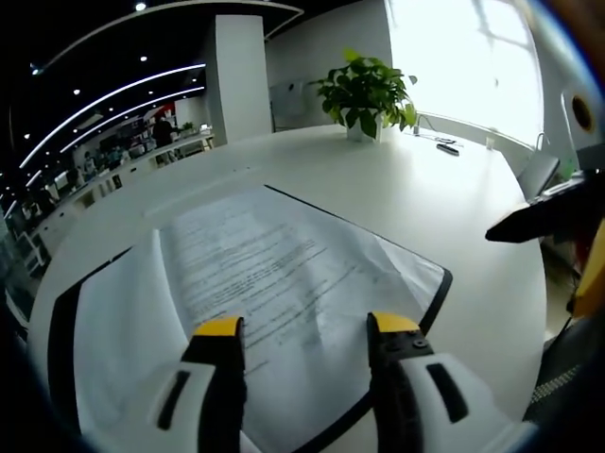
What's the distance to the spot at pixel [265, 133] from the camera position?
2745 mm.
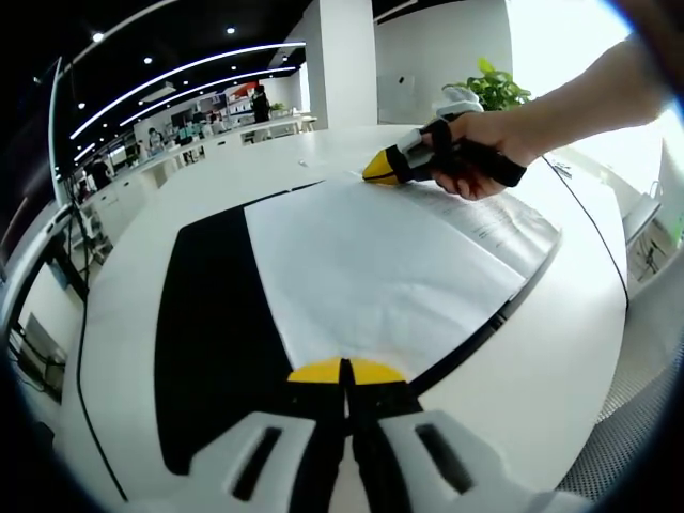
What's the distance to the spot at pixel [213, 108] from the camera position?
3369 mm.
